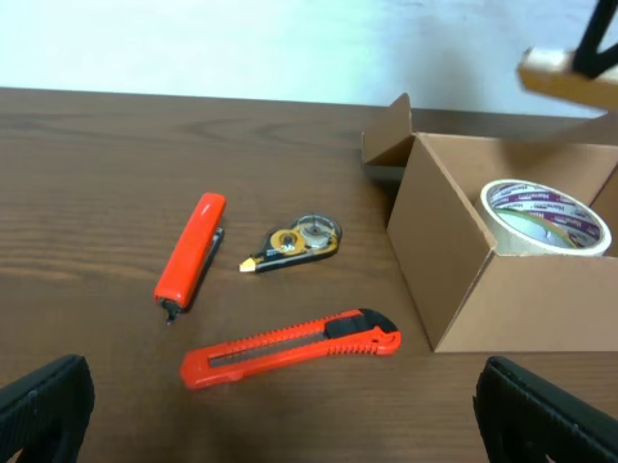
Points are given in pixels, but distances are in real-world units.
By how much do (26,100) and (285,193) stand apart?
36.8 centimetres

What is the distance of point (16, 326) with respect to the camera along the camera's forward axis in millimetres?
260

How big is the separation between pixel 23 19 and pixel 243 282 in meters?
0.451

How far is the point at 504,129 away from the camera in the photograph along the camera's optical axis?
618 millimetres

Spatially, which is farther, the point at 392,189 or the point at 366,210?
the point at 392,189

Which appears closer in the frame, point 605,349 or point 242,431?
point 242,431

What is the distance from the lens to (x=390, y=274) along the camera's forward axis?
1.150 ft

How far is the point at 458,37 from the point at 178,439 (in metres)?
0.585

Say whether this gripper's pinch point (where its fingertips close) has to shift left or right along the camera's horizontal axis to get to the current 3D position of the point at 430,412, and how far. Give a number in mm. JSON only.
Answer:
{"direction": "right", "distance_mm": 81}

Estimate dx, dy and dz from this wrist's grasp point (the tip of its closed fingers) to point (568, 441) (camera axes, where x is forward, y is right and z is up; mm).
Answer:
(-26, 49, 0)

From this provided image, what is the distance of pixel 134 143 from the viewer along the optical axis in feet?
1.496

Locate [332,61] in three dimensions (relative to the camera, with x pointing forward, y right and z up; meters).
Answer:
(0.573, 0.031, 0.233)

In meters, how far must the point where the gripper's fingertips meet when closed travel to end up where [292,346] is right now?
0.182

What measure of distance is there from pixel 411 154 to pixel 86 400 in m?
0.295

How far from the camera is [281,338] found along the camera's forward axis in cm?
27.5

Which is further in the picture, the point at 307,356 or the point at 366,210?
the point at 366,210

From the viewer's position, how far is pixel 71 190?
1.233 feet

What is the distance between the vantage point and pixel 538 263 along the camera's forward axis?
235 mm

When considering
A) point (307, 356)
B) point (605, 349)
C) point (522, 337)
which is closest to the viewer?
point (307, 356)

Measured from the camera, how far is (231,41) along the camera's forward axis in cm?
53.7

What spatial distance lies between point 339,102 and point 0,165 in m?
0.431

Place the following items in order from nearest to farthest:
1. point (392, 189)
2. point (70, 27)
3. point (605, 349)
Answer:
point (605, 349), point (392, 189), point (70, 27)

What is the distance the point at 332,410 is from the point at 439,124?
0.467 meters

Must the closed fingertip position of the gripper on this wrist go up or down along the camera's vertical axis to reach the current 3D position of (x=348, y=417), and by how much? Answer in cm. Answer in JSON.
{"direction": "down", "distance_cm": 7.7}

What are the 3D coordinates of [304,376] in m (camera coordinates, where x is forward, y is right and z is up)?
(0.266, -0.003, -0.092)

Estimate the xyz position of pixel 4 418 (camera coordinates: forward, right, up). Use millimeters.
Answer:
(64, -50, -30)

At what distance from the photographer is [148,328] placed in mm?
275
